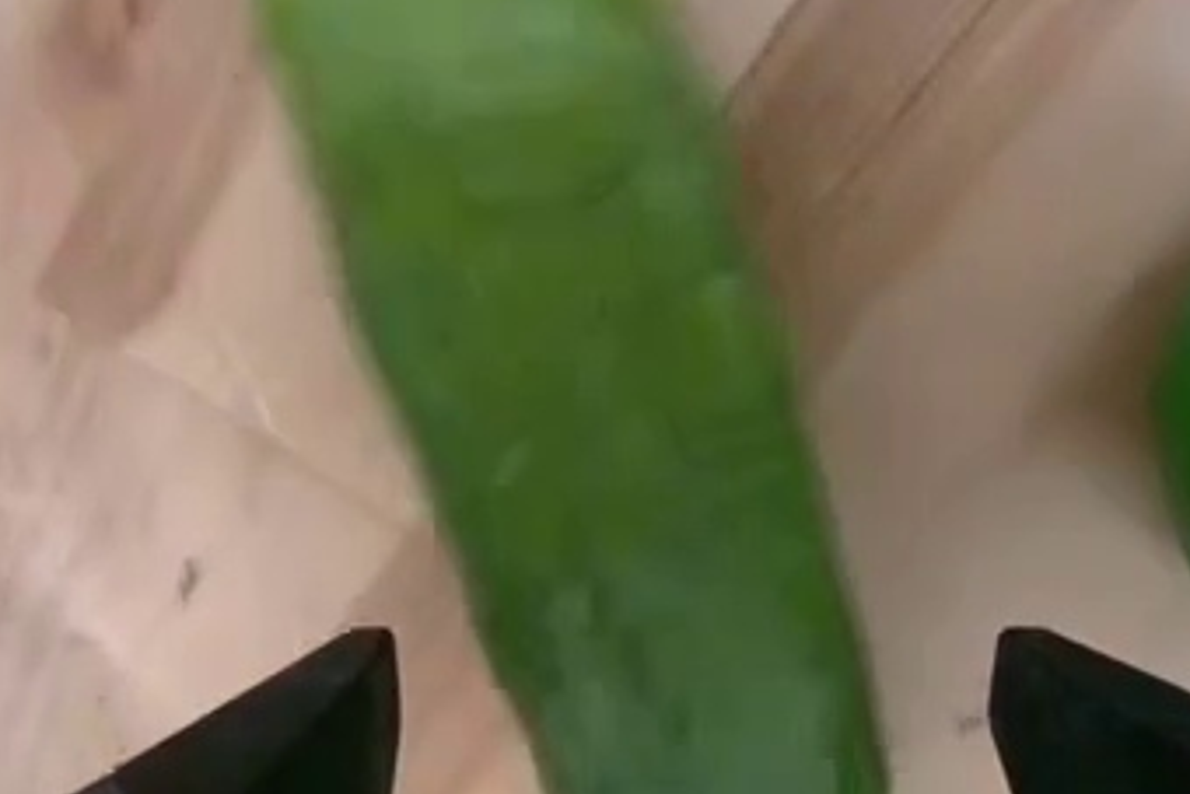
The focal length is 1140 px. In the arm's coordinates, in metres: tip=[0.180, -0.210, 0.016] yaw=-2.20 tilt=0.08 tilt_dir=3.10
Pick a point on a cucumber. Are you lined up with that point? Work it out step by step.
Cucumber: at (593, 449)
Where the gripper would land: (687, 687)
Error right in the picture ≈ -0.010 m
Error up in the picture ≈ 0.032 m
Picture right, in the arm's axes = (cos(yaw), sin(yaw)) = (cos(-2.20), sin(-2.20)) = (-0.589, -0.808)
Picture up, in the arm's axes = (-sin(yaw), cos(yaw)) = (0.808, -0.589)
Move = error right × picture right + error up × picture up = -0.010 × (-0.589, -0.808) + 0.032 × (0.808, -0.589) = (0.032, -0.011) m
Goal = tip + move = (0.180, -0.210) + (0.032, -0.011) = (0.212, -0.221) m
Length of the move = √(0.032² + (-0.011)²) = 0.034 m
Lined up (within 0.02 m)? 0.034 ≥ 0.02, so no
